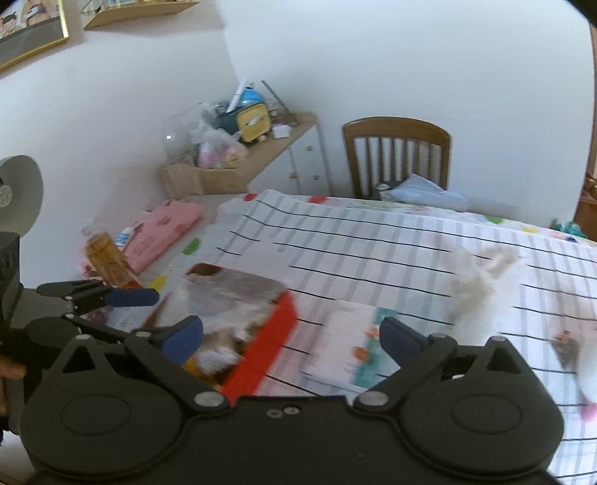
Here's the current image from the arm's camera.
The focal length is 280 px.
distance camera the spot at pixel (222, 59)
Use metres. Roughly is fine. Somewhere near 1.00 metres.
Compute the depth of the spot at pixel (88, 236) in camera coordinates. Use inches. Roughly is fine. The camera is 16 inches from the spot at pixel (88, 236).
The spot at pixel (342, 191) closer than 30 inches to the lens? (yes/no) No.
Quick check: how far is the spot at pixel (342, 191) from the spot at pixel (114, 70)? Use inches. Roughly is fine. roughly 44 inches
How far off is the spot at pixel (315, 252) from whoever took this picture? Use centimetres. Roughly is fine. It's roughly 48 centimetres from the lens.
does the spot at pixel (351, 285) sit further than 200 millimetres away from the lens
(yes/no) Yes.
